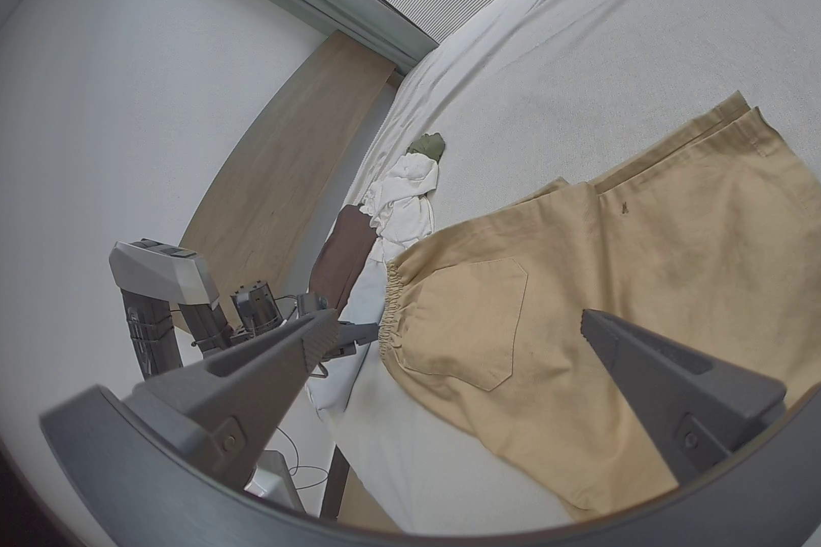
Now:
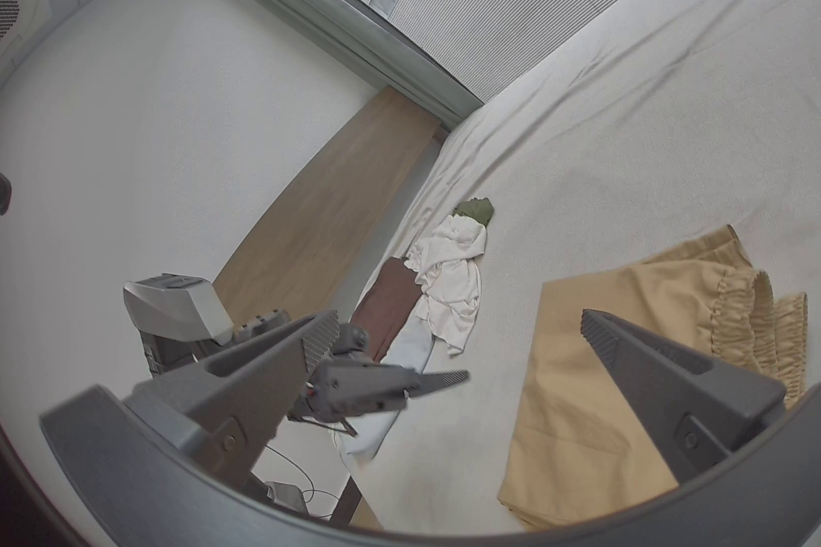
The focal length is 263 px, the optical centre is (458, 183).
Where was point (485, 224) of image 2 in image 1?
[437, 159]
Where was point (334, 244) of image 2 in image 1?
[291, 199]
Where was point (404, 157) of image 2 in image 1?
[357, 104]
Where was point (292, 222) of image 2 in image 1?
[245, 181]
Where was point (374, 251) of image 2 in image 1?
[332, 203]
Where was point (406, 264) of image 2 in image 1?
[362, 209]
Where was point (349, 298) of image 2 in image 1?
[312, 253]
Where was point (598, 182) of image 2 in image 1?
[549, 104]
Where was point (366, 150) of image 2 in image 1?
[316, 99]
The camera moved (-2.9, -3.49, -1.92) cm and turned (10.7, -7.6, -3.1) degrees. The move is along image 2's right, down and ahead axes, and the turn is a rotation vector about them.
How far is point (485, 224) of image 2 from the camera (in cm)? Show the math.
Match in image 1: (437, 159)
Lens distortion: small
With the camera's turn undone = (437, 159) rotated by (-10.7, 7.6, 3.1) degrees = (472, 208)
Parallax in y = 208 - 224 = -16 px
Pixels from centre = 208 - 183 = 25 px
Depth = (focal length × move down - pixels from centre × move ahead) / parallax = (263 × (-3.49) - 25 × (-1.92)) / (-16) = (-917.87 - (-48)) / (-16) = -869.87 / (-16) = 54.4 cm
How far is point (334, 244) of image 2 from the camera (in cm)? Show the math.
Match in image 1: (291, 199)
Lens distortion: too large to triangulate
Depth by eye ≈ 96.6 cm
